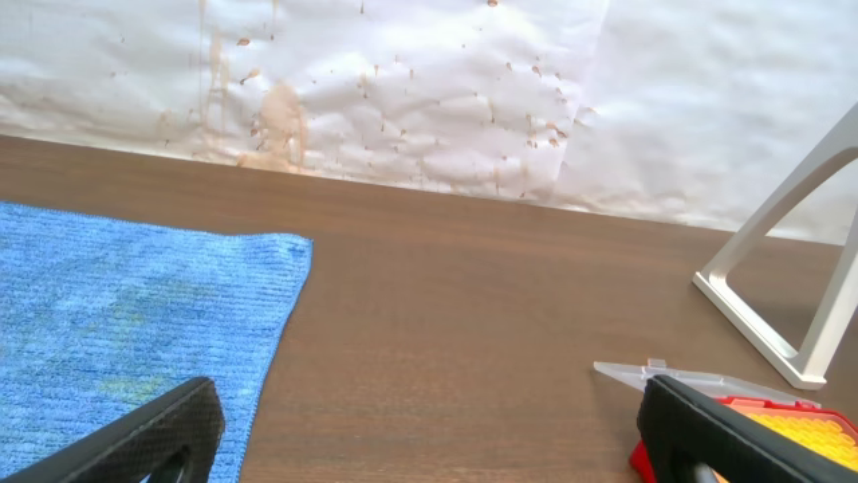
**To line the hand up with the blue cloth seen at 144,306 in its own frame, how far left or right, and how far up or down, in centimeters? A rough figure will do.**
Left 23 cm, down 12 cm

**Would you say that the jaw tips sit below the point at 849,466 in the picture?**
No

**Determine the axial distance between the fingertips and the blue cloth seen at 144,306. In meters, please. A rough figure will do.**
Approx. 0.20 m

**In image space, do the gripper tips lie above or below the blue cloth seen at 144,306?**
Below

